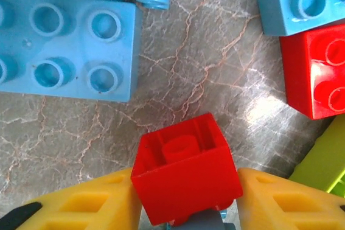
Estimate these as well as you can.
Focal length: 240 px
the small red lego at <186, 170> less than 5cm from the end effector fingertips Yes
